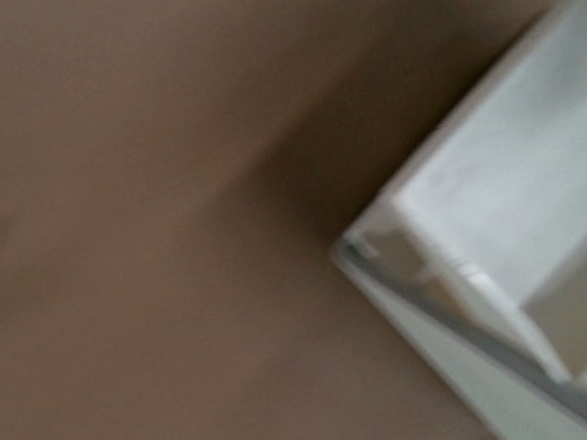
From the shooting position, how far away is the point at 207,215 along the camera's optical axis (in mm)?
432

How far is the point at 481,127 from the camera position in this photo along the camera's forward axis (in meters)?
0.397

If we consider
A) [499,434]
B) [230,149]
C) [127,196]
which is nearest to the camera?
[127,196]

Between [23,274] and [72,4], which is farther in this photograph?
[23,274]

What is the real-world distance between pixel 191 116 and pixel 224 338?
17.2 centimetres

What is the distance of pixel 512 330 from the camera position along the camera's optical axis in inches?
14.28

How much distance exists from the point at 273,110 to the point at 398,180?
129 millimetres

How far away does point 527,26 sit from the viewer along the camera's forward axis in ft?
1.720

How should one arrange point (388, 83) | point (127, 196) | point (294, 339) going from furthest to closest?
1. point (294, 339)
2. point (388, 83)
3. point (127, 196)

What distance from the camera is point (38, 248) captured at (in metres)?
0.376

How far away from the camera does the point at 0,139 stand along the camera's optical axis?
13.57 inches

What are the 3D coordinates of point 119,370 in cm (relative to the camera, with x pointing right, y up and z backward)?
(-12.4, -10.7, -43.5)

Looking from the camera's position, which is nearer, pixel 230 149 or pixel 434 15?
pixel 230 149

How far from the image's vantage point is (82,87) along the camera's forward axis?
36.0cm

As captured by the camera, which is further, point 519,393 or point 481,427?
point 481,427

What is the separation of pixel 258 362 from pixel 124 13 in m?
0.280

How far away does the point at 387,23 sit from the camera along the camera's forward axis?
45.6cm

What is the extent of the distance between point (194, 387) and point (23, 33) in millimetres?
280

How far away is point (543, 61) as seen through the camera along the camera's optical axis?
0.392 meters

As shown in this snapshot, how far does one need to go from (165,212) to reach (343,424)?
0.925 ft

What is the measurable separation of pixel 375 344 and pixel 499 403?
4.35 inches

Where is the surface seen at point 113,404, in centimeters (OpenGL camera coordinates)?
(-13.1, -13.4, -44.2)

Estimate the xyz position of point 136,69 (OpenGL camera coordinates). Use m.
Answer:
(-0.095, 0.090, -0.374)
